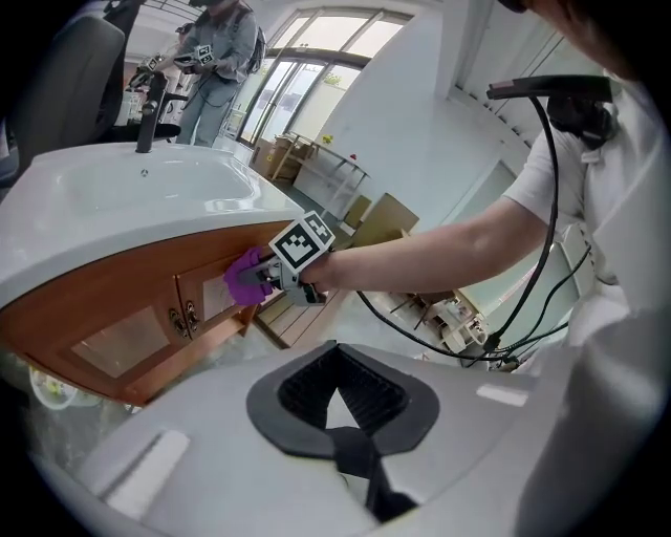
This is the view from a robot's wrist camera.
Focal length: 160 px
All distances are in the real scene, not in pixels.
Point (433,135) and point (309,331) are 2.86 m apart.
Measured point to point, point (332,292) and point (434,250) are 1.22 m apart.
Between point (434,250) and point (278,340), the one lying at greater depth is point (278,340).
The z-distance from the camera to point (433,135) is 1.67 m.
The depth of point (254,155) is 2.05 m.
